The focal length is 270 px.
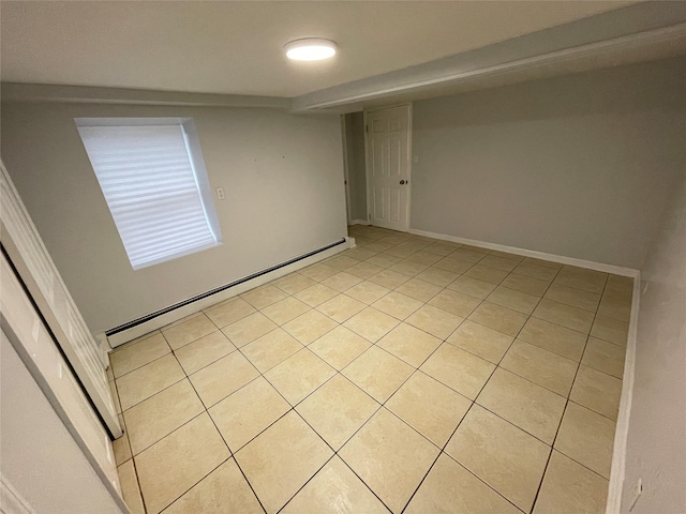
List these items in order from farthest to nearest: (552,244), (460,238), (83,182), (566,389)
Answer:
(460,238) → (552,244) → (83,182) → (566,389)

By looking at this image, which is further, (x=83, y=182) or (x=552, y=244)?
(x=552, y=244)

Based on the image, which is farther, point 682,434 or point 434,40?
point 434,40

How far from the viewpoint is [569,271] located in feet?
10.3

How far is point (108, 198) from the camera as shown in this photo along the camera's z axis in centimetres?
228

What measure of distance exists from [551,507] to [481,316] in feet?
4.73

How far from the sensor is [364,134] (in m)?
4.83

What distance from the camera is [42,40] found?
107 centimetres

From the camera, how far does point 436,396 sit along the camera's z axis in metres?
1.75

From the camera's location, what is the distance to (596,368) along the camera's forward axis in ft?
6.09

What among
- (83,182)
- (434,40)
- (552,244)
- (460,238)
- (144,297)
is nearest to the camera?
(434,40)

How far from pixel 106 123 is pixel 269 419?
8.63ft

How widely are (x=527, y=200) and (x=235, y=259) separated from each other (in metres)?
3.67

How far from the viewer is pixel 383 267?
3.62m

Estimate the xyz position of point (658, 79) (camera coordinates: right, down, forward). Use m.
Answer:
(2.80, -1.58, 2.38)

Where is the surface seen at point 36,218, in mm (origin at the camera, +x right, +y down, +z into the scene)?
(-2194, -273, 1922)

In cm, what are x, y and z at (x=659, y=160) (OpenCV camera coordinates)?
(298, -91, 252)

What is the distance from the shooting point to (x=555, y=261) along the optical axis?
337cm

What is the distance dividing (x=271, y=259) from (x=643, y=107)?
409 cm

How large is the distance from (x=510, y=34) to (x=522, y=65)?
0.67 feet

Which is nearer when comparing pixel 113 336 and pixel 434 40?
pixel 434 40

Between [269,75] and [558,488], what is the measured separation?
2.92 m

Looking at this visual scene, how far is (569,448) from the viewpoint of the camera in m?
1.42
